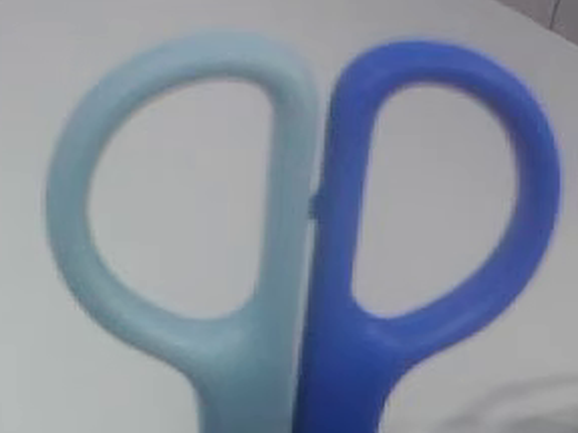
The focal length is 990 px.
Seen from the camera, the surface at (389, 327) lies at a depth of 10.9 centimeters.
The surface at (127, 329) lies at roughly 10.5 centimeters from the camera.
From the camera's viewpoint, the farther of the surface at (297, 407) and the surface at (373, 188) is the surface at (373, 188).
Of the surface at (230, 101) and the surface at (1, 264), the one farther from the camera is the surface at (230, 101).
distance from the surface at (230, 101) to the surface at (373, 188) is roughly 12.7 centimeters
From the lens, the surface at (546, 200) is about 10.9 centimeters away.
